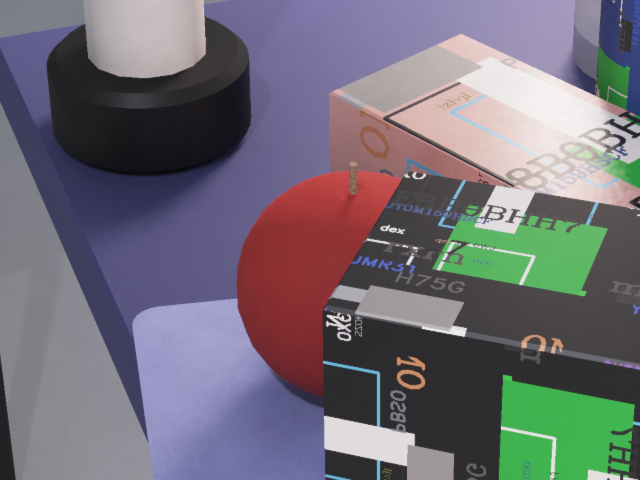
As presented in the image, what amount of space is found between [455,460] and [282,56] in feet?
1.435

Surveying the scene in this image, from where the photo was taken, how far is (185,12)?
750 mm

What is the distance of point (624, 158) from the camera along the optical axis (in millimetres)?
637

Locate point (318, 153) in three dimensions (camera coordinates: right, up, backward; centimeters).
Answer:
(-0.1, 3.3, -77.7)

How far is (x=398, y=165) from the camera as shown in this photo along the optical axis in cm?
66.3

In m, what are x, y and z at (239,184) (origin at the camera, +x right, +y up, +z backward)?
(-0.030, 0.021, -0.759)

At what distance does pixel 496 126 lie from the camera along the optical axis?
0.655 metres

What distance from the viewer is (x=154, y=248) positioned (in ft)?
2.371

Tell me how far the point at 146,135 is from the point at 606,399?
373 mm

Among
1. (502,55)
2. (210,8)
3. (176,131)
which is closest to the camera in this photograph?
(502,55)

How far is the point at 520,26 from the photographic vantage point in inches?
34.03

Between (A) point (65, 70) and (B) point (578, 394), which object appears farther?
(A) point (65, 70)

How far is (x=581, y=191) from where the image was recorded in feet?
2.036

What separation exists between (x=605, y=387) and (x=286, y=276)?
0.217 meters

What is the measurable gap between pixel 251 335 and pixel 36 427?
61.50 inches

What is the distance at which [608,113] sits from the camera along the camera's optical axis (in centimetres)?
66.1

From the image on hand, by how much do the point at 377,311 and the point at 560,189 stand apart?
0.217 metres

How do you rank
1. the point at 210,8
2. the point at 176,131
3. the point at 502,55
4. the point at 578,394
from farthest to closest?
the point at 210,8
the point at 176,131
the point at 502,55
the point at 578,394

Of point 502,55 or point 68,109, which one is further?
point 68,109

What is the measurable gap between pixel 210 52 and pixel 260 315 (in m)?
0.183

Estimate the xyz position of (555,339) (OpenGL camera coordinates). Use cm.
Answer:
(4.7, -2.0, -40.7)

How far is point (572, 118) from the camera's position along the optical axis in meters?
0.659
